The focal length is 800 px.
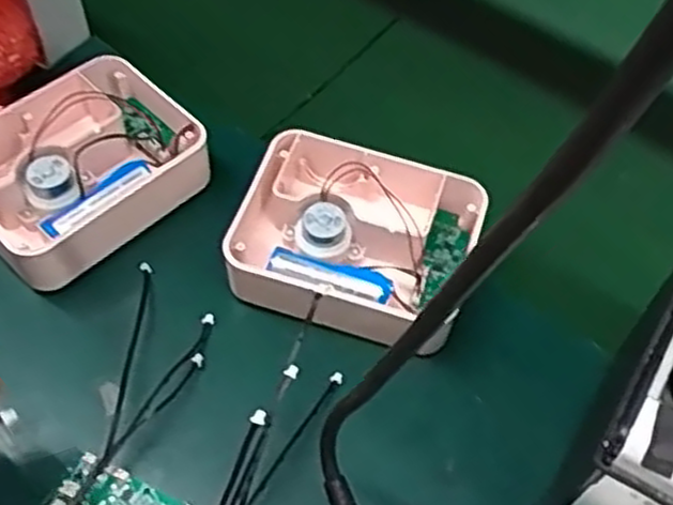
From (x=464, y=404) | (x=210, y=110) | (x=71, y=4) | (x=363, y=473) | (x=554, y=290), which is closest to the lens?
(x=363, y=473)

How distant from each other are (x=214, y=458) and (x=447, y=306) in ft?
0.823

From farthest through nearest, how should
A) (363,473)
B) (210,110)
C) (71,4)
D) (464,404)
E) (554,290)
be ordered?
(210,110) → (71,4) → (554,290) → (464,404) → (363,473)

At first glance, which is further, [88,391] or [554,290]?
[554,290]

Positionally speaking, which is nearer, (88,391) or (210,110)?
(88,391)

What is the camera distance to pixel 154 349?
0.430m

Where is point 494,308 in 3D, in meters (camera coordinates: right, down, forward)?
(0.091, 0.032, 0.454)

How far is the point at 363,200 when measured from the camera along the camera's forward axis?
19.44 inches

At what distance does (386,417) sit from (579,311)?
0.145 metres

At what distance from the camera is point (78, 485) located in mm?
385

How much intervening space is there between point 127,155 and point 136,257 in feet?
0.197

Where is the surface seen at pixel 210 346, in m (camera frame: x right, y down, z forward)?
(-0.068, 0.051, 0.435)

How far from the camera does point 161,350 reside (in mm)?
429

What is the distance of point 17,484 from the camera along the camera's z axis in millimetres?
413

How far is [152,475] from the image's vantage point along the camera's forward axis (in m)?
0.405

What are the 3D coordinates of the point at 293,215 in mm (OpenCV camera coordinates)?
(-24, -21, 455)

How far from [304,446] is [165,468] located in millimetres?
71

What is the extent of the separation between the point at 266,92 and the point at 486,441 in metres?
0.605

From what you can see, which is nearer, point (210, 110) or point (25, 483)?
point (25, 483)

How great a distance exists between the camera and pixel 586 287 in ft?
1.581

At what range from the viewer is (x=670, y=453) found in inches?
10.19

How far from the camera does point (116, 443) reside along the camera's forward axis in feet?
1.279

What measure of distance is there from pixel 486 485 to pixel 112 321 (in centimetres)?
22.1
